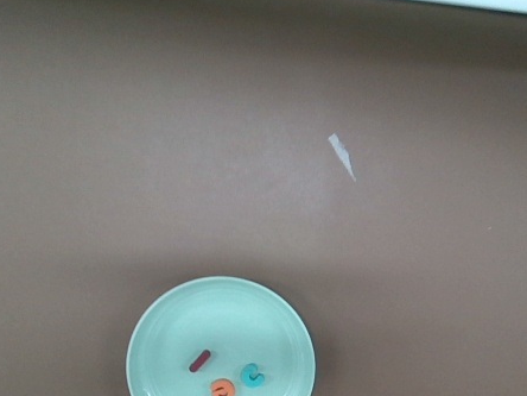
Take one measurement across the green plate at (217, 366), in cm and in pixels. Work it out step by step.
True size ≈ 19.8 cm
Opposite edges: (126, 366), (315, 366)
Apparent size = 315 − 126 = 189 px
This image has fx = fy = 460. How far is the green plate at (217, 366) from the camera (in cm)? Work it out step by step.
Distance from the camera = focal length × true size / apparent size = 460 × 19.8 / 189 = 48.2 cm
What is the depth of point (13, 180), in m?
0.476
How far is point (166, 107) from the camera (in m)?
0.476
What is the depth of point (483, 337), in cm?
52.0
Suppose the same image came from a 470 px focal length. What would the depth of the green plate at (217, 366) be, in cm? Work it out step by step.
Distance from the camera = focal length × true size / apparent size = 470 × 19.8 / 189 = 49.2 cm
